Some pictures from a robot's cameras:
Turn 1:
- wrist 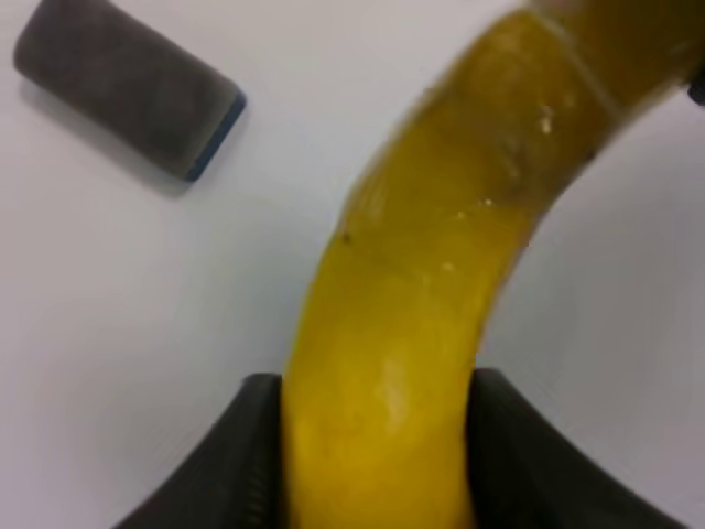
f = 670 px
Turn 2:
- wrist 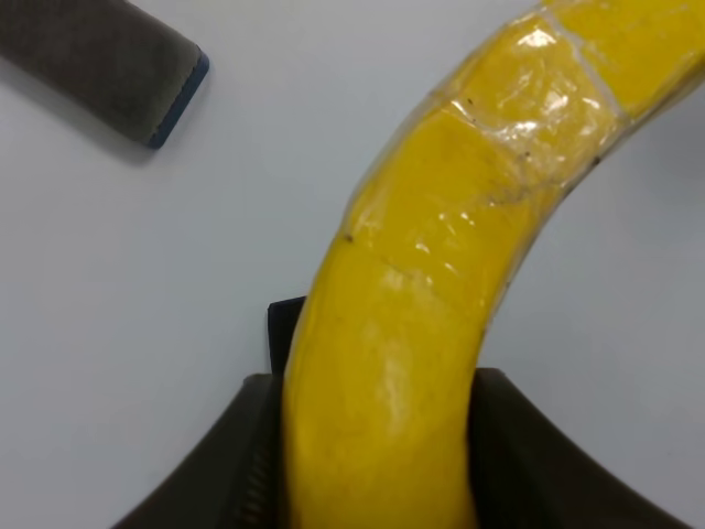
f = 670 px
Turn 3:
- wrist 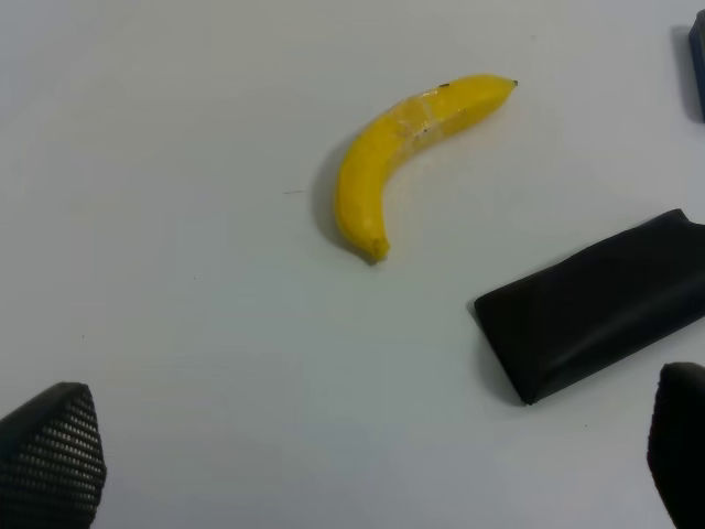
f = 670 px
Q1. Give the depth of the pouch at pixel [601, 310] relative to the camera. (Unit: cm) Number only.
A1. 37.6

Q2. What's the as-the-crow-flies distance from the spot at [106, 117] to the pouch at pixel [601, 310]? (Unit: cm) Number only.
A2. 35.5

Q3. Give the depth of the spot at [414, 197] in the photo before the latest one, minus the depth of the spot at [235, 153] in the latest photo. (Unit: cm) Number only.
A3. -36.8

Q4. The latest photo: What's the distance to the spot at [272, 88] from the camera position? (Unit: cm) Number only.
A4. 50.4

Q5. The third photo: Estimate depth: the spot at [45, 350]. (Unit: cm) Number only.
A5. 38.1

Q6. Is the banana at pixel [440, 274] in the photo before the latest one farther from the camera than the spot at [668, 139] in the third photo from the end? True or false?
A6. False

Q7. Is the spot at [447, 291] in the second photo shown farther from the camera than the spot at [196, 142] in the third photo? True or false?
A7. False

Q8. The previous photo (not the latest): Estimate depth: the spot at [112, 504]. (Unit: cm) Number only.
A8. 32.2

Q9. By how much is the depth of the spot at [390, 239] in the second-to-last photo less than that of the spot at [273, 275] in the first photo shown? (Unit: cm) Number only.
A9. 23.0

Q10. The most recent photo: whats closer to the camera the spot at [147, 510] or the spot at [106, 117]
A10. spot at [147, 510]

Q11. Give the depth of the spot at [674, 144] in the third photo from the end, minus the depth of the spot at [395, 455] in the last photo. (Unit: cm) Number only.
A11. -5.0

